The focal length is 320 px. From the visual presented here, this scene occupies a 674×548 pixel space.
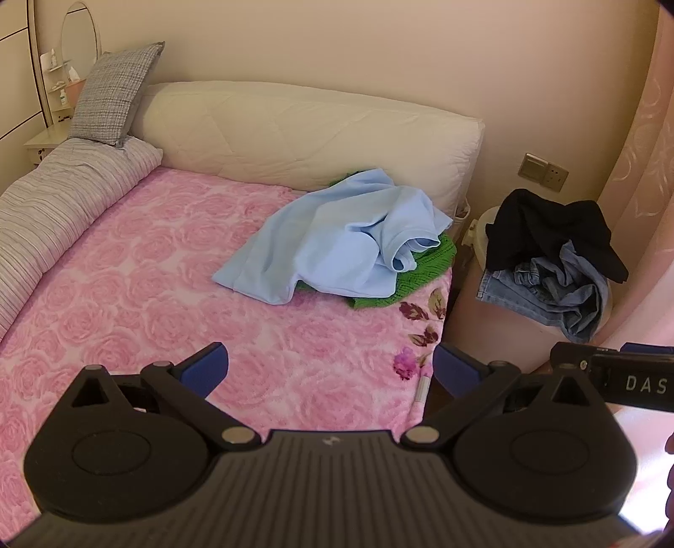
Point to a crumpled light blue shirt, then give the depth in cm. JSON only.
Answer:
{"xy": [337, 236], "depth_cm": 56.9}

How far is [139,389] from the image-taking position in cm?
8.0

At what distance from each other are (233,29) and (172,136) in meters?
0.410

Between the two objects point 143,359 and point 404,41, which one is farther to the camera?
point 404,41

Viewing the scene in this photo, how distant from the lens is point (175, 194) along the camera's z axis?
2.747ft

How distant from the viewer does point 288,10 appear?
0.690 m

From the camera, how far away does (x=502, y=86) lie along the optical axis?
2.209 ft

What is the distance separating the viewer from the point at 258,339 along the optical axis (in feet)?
1.785

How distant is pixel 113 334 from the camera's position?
1.711 feet

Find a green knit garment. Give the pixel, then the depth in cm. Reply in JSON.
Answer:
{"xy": [405, 283], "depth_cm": 61.3}

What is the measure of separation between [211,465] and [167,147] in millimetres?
1078

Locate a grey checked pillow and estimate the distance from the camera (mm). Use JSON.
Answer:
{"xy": [112, 91], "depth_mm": 737}

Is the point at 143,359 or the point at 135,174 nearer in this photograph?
the point at 143,359

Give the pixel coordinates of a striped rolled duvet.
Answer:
(51, 202)

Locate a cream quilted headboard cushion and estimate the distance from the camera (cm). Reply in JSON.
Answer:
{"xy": [312, 131], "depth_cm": 75.5}

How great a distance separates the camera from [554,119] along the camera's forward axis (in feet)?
2.190

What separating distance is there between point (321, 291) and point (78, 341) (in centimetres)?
53.9

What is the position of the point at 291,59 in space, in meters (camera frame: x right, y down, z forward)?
(-0.121, -0.634, 0.795)

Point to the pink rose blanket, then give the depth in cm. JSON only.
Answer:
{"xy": [148, 274], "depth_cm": 63.3}

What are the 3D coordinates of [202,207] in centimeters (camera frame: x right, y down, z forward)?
(-35.4, -16.9, 80.1)

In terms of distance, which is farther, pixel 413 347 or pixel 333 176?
pixel 333 176

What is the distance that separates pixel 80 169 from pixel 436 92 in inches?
42.75

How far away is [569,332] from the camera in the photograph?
0.529 metres
